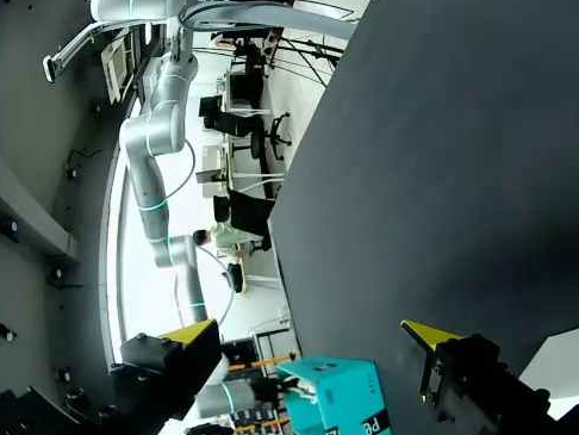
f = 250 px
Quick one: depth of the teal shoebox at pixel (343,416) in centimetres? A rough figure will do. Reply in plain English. From the lens, the teal shoebox at pixel (343,416) is about 41 centimetres away.
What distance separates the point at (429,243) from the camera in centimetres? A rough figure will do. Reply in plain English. From the lens, the point at (429,243) is about 35 centimetres away.
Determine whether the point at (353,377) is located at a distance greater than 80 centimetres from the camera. No.
